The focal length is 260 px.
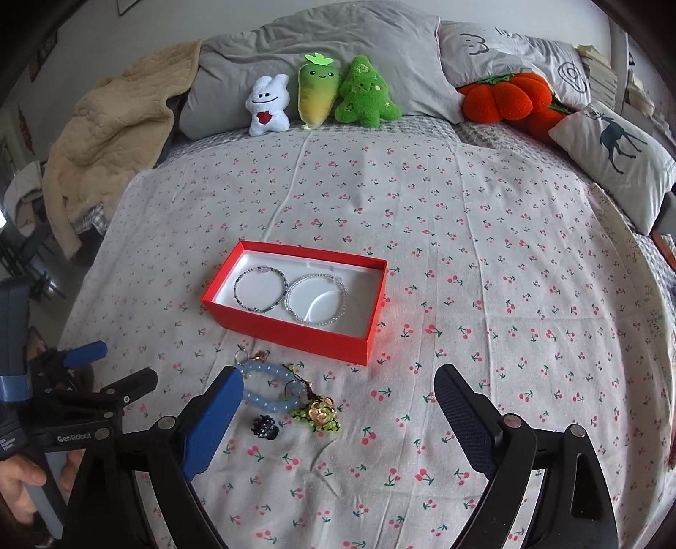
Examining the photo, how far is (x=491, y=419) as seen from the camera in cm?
6.8

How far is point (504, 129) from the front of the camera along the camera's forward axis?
1.747ft

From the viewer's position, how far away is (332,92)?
1.648ft

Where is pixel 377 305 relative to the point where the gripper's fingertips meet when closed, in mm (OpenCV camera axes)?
(32, -30, 97)

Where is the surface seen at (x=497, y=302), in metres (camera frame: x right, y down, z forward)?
(0.186, 0.006, 0.268)

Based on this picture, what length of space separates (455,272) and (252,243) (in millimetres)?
245

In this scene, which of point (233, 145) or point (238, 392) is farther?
point (233, 145)

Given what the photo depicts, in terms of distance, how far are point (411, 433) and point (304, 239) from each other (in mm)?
270

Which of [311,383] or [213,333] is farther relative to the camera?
[213,333]

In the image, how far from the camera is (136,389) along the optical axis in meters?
0.134

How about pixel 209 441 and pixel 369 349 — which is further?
pixel 369 349

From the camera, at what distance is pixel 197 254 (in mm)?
361

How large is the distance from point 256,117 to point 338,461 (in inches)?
28.82

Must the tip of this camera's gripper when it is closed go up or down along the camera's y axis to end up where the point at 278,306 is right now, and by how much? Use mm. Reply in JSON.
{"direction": "up", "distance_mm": 28}

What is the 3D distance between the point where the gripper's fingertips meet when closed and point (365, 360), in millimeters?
115

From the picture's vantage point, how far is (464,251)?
31.5 centimetres

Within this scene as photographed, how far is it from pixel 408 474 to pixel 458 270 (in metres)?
0.234

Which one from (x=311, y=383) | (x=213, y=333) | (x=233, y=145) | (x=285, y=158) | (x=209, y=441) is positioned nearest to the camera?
(x=209, y=441)

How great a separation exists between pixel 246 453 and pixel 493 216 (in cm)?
46.0

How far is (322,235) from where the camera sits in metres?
0.345

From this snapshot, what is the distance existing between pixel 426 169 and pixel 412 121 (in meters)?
0.311

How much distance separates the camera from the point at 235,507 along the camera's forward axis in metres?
0.166

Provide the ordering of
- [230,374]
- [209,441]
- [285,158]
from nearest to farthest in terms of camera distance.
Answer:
1. [209,441]
2. [230,374]
3. [285,158]

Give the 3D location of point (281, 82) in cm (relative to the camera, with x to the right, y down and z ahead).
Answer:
(-15.1, -56.2, 49.8)

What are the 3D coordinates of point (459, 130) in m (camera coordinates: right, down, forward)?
(0.352, -0.490, 0.590)

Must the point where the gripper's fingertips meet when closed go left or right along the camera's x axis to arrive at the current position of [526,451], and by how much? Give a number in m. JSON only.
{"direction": "right", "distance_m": 0.052}

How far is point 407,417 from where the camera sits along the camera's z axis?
214 millimetres
